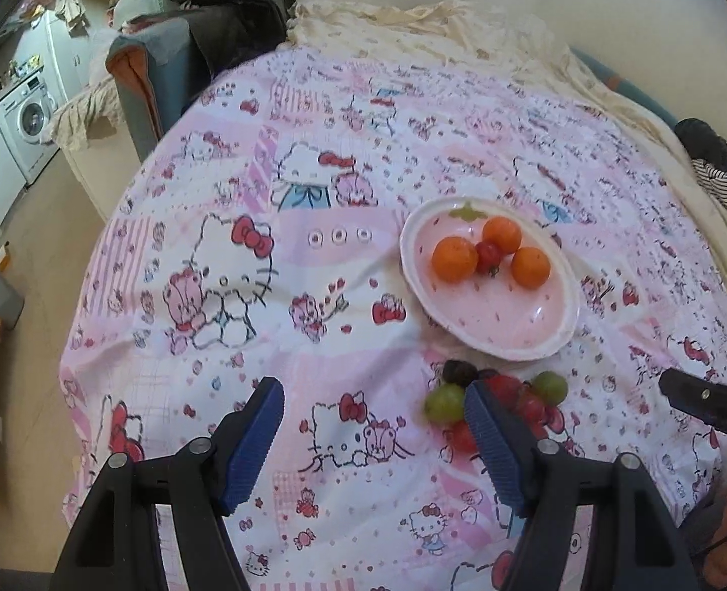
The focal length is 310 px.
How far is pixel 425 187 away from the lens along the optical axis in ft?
1.106

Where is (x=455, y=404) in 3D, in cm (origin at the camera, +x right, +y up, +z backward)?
(6.4, -7.7, -20.2)

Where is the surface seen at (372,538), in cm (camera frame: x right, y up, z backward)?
(0.5, -15.4, -15.2)

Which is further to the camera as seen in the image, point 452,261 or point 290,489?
point 452,261

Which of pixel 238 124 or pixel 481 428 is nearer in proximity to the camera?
pixel 481 428

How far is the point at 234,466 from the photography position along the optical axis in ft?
0.220

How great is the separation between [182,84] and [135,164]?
337mm

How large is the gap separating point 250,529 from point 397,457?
4.51 inches

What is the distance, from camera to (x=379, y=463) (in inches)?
7.43

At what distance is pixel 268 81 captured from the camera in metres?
0.393

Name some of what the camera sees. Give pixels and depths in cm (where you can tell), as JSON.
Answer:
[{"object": "pink oval plate", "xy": [517, 323], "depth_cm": 27.3}, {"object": "washing machine", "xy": [27, 117]}, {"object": "cherry tomato", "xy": [488, 253], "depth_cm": 28.6}, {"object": "padded chair", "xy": [150, 77]}, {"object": "dark grape", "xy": [458, 371], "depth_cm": 22.1}, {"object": "cloth", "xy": [321, 303], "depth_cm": 25.8}]

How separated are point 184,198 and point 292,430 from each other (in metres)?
0.240

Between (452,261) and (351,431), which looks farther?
(452,261)

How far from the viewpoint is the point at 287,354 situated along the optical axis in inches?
8.50

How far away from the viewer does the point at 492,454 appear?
8.0 cm

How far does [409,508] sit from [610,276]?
1.144ft

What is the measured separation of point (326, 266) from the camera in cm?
27.2

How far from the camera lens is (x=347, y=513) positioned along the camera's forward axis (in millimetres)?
166
